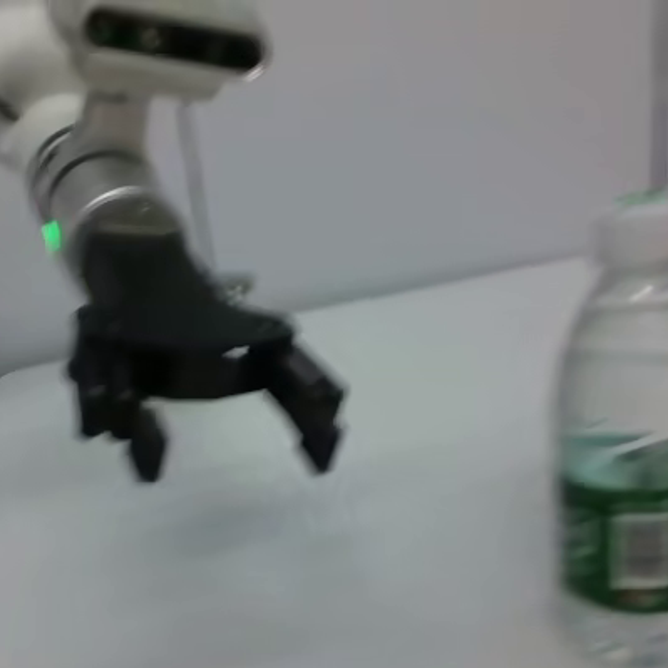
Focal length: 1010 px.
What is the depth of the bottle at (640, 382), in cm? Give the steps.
Actual span ~ 18.0 cm
Edge pixels: (624, 664), (652, 195)
Span in the image = sqrt((652 - 624)**2 + (664 - 195)**2) = 470 px
Depth = focal length * actual span / span in the image = 1010 * 18.0 / 470 = 38.7 cm
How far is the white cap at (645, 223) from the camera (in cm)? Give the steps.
Actual span ~ 2.4 cm
Edge pixels: (643, 195), (649, 265)
Span in the image = sqrt((649 - 643)**2 + (265 - 195)**2) = 70 px
Depth = focal length * actual span / span in the image = 1010 * 2.4 / 70 = 34.6 cm
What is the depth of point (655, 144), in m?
0.889
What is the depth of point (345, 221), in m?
0.881
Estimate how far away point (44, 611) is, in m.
0.505
